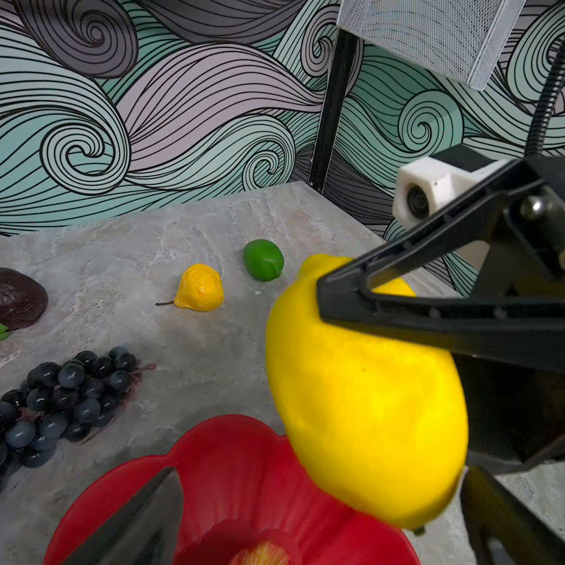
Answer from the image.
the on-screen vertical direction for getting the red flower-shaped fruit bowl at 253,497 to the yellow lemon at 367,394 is up
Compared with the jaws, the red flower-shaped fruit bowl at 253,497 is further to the left in the image.
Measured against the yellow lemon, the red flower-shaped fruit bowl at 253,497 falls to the left in the image.
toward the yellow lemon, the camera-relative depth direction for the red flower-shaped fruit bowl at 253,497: closer
